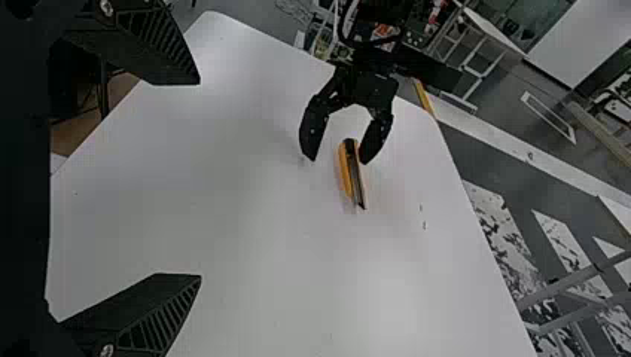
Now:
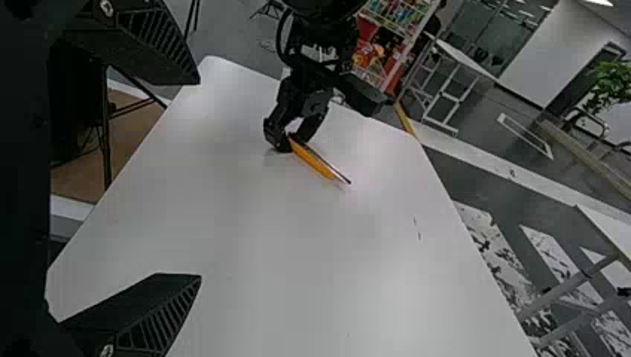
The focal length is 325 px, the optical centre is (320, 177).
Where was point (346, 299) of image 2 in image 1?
[334, 294]
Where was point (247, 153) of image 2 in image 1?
[240, 123]
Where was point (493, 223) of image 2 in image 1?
[504, 207]
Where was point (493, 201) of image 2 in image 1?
[507, 184]
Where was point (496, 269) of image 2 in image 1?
[502, 254]
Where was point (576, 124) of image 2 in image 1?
[605, 107]
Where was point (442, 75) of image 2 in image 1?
[467, 47]
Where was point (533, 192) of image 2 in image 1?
[550, 177]
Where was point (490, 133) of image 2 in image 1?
[511, 112]
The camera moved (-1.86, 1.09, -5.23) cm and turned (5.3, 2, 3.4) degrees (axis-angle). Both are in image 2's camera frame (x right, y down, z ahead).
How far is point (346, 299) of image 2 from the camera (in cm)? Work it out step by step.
Same point in image 1: (334, 294)
Lens distortion: small
With the camera's turn undone = (334, 294) rotated by (-5.3, -2, -3.4) degrees = (331, 328)
Parallax in y = 328 - 299 = 29 px
Pixels from centre = 328 - 177 = 151 px
Depth = (focal length × move down - pixels from centre × move ahead) / parallax = (325 × 1.09 - 151 × (-5.23)) / 29 = (354.25 - (-789.73)) / 29 = 1143.98 / 29 = 39.4 cm
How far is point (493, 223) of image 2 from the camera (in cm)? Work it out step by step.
Same point in image 1: (504, 207)
Lens distortion: small
With the camera's turn undone = (504, 207) rotated by (-5.3, -2, -3.4) degrees = (494, 226)
Parallax in y = 226 - 223 = 3 px, too small to triangulate
Depth ≈ 242.9 cm
